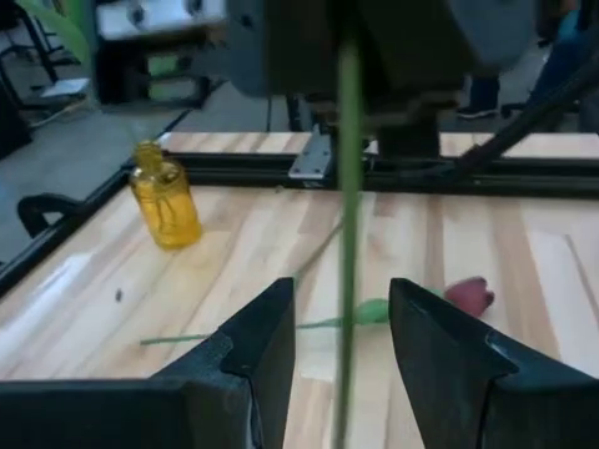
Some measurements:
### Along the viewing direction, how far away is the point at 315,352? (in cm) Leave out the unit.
36.0

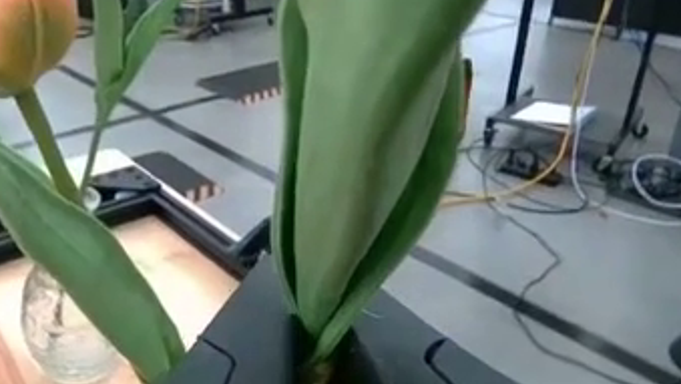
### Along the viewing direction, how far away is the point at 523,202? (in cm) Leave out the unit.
276.1

